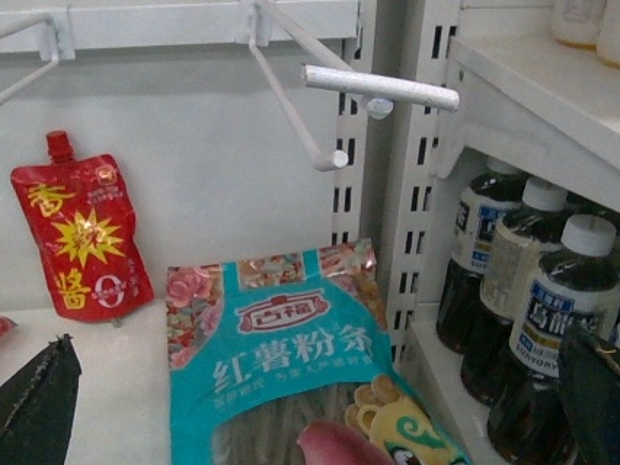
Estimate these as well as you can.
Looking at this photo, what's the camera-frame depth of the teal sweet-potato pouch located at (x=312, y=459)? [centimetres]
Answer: 35.1 cm
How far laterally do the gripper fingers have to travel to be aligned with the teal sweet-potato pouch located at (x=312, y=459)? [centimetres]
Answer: 2.3 cm right
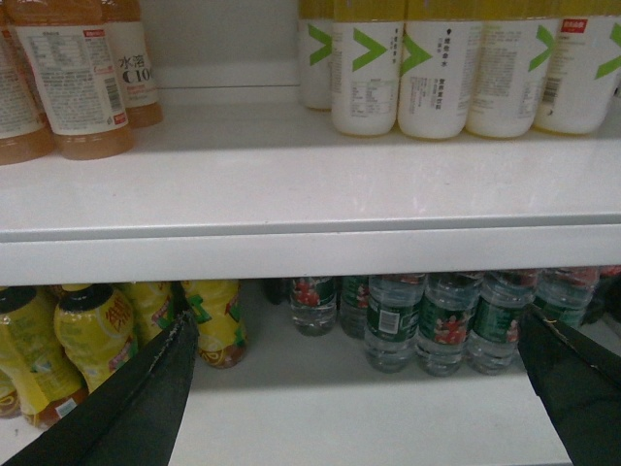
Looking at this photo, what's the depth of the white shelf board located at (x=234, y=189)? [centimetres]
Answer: 28.6 cm
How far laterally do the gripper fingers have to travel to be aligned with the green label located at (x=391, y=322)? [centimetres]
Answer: 7.8 cm right
